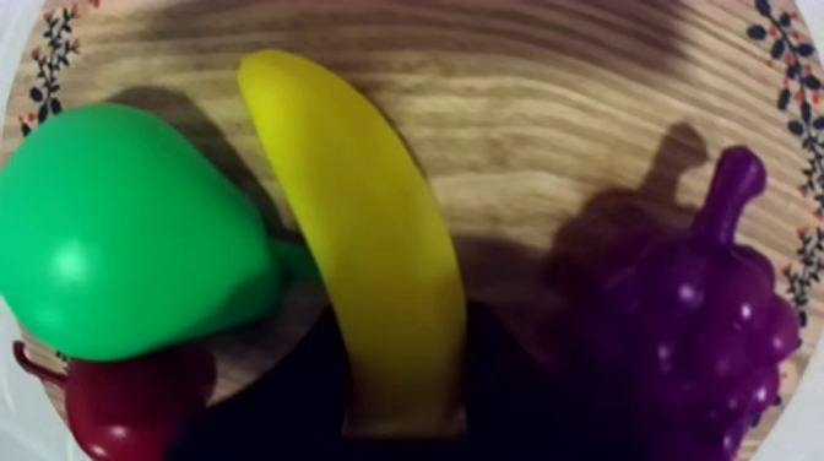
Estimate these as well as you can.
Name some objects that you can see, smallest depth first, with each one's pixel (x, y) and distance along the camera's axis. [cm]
green toy pear: [119, 239]; 8.3 cm
purple toy grapes: [695, 326]; 8.9 cm
red toy cherry: [131, 410]; 10.5 cm

